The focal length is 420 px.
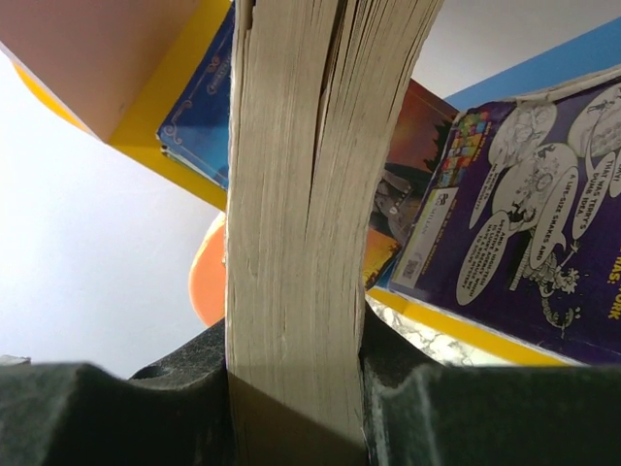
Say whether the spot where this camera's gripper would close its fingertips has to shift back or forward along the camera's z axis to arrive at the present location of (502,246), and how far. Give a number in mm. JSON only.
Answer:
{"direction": "forward", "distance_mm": 44}

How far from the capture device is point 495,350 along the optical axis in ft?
1.202

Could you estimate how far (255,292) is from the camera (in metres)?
0.079

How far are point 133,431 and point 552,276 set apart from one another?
0.168 m

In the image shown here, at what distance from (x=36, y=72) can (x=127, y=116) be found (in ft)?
0.699

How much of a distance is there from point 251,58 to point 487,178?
19.0cm

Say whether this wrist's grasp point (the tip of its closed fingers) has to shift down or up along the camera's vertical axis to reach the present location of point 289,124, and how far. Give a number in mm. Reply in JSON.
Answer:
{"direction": "up", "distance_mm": 38}

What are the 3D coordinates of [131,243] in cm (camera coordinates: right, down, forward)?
(-33.4, 1.9, 79.6)

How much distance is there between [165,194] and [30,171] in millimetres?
227

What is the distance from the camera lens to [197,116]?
331 millimetres

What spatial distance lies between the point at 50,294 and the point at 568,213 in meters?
0.843

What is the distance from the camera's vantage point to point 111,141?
42.9 centimetres

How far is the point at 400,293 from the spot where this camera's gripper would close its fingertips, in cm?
12.5

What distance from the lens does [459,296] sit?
0.673ft

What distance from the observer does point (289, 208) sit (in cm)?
7.7

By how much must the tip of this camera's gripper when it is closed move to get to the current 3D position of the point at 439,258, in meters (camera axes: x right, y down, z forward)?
(0.075, -0.005, 0.086)

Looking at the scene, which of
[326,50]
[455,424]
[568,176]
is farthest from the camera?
[568,176]

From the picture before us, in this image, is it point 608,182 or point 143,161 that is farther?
point 143,161

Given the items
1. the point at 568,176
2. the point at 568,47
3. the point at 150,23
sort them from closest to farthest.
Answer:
1. the point at 568,176
2. the point at 568,47
3. the point at 150,23

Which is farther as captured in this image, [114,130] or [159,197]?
[159,197]

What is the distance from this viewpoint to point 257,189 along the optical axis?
75 millimetres

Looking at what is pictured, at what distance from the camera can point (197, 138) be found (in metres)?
0.332

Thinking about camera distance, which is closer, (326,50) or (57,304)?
(326,50)

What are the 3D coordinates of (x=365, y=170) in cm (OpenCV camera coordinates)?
(1.0, -1.1, 7.7)

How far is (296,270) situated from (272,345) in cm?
1.5

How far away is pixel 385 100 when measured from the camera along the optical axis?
74 millimetres

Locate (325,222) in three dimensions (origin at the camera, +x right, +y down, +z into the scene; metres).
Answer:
(0.003, -0.002, 0.078)
